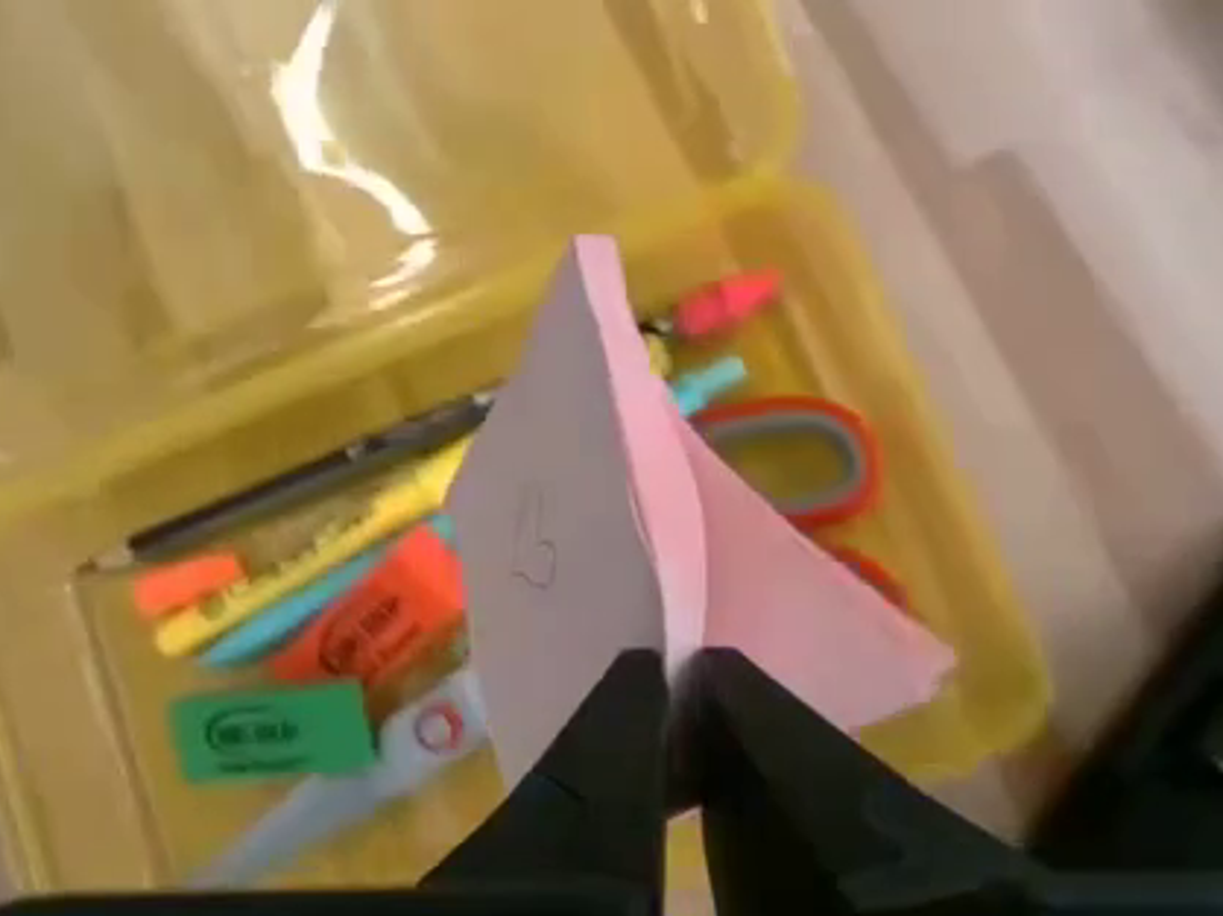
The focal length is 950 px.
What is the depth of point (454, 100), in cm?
24.1
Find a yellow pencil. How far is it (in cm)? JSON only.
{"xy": [414, 498], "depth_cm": 21.5}
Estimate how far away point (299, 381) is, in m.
0.237
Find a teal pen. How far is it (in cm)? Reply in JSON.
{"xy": [718, 378], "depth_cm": 21.4}
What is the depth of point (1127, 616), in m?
0.207
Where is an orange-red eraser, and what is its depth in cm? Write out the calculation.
Pixel: (381, 630)
Endpoints: (345, 595), (410, 666)
Apparent size = √((410 - 345)² + (666 - 595)²) = 96 px
True size ≈ 2.2 cm
Distance from the camera = focal length · true size / apparent size = 950 · 2.2 / 96 = 21.8 cm
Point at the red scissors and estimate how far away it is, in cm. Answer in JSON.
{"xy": [785, 414], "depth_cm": 21.2}
